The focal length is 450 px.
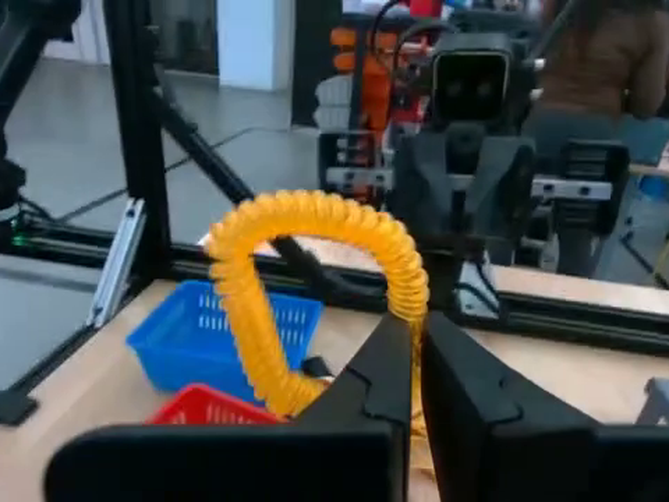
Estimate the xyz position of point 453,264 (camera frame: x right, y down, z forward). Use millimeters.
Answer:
(141, 16, 523)

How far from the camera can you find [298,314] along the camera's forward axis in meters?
0.475

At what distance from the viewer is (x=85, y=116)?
14.668ft

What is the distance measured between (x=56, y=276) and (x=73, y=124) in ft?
8.536

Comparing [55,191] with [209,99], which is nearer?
[55,191]

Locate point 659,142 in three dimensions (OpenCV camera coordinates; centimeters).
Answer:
(133.8, -44.5, 175.0)

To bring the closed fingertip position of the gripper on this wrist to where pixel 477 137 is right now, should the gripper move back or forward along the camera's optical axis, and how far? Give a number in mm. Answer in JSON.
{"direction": "forward", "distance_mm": 163}

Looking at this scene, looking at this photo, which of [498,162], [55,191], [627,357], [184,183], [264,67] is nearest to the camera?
[498,162]

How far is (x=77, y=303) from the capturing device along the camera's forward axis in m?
1.941

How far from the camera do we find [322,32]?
4.060 m

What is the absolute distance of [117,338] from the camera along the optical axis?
1.614ft

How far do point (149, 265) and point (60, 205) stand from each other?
8.181 feet

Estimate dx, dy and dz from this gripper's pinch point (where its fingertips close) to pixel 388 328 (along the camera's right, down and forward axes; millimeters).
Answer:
(-7, -3, -15)

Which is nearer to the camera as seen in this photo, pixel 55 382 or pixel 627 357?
pixel 55 382

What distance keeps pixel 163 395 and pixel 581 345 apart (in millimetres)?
468

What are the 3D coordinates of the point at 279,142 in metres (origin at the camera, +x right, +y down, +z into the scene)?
(-0.493, -0.985, 4.172)

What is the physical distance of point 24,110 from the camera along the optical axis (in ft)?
14.430

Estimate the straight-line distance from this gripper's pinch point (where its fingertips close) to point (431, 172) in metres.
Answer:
0.146

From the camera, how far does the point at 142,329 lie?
1.366 ft

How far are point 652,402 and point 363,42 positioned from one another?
2319 millimetres

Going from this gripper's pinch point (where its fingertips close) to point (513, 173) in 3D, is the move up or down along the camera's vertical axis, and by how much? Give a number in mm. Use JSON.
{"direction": "up", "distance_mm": 61}

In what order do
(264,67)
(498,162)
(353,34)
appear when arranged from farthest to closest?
(264,67) > (353,34) > (498,162)

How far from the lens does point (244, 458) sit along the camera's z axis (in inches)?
1.40

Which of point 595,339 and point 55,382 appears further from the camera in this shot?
point 595,339

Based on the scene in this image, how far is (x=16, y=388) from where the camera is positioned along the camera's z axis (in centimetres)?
41.7

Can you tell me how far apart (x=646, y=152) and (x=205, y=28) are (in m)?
4.708

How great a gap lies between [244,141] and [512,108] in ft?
13.376
